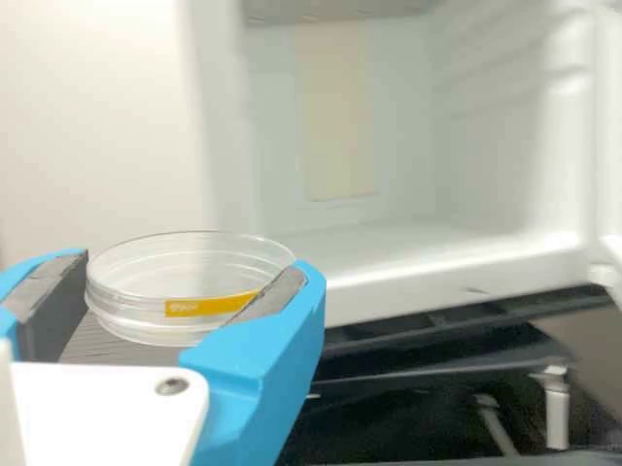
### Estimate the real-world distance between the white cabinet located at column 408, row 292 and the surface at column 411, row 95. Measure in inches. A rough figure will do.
About 13 inches apart.

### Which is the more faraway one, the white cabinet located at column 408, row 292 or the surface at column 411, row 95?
Looks like the surface at column 411, row 95.

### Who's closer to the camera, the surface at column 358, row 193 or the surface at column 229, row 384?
The surface at column 229, row 384 is closer to the camera.

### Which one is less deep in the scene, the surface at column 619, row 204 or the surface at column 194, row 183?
The surface at column 619, row 204 is in front.

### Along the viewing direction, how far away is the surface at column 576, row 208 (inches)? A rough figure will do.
That's 14 inches.

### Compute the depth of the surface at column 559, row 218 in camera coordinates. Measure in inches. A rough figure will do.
Maybe 15 inches.

